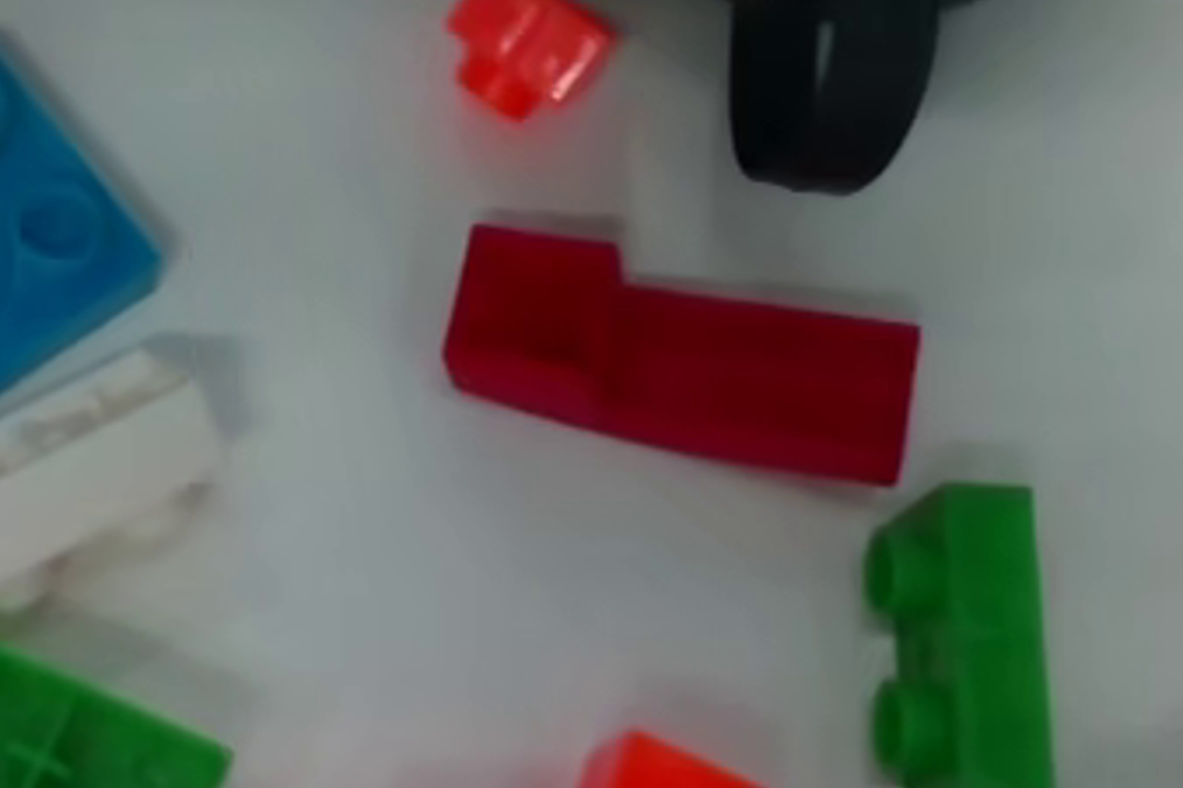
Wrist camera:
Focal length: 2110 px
Q1. Whats the length of the long red block at (750, 383)
A1. 0.048 meters

Q2. How wide does the hand have to open to take the long red block at (750, 383)?
A2. 0.017 meters

Q3. distance from camera to the long red block at (750, 383)?
A3. 0.220 meters

